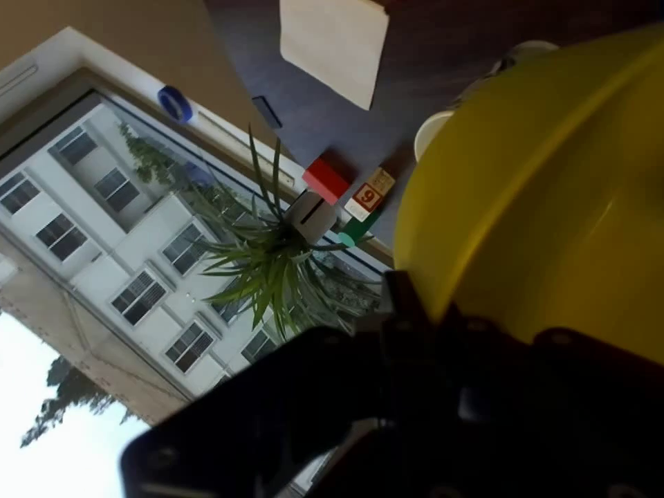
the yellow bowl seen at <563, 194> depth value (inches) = 8.7
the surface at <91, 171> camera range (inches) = 68.7
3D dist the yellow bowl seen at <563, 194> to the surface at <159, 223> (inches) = 69.7
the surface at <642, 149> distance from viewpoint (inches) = 8.0
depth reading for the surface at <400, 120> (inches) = 21.6
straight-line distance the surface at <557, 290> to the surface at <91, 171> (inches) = 70.9
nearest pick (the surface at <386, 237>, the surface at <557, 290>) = surface at <557, 290>
